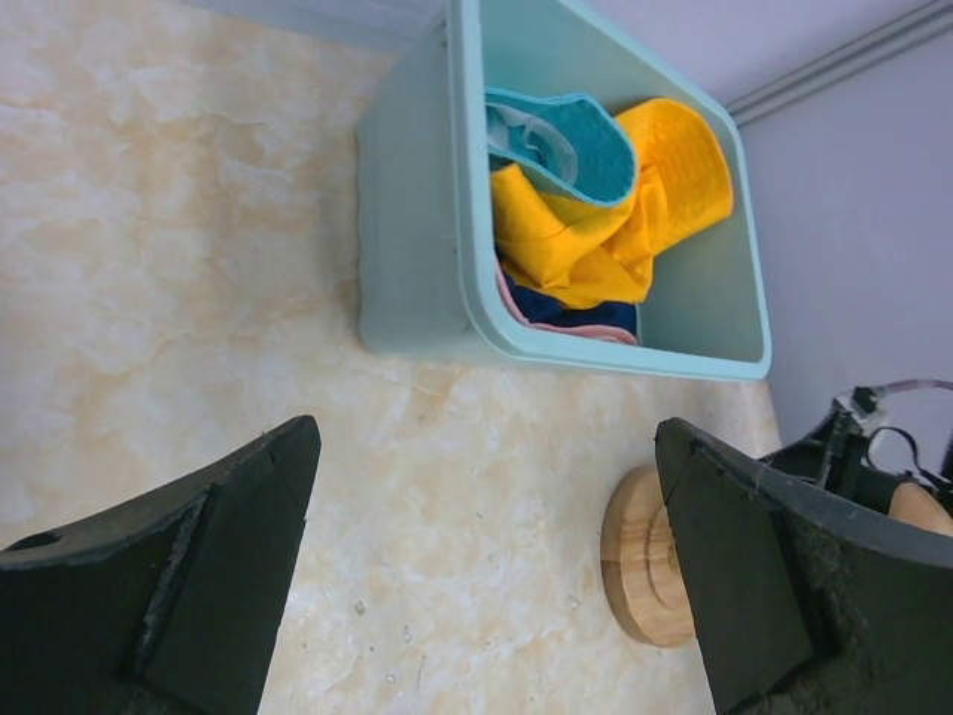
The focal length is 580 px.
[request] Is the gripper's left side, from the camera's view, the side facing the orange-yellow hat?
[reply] No
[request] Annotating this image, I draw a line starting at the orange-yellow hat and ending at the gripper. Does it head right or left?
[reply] Left
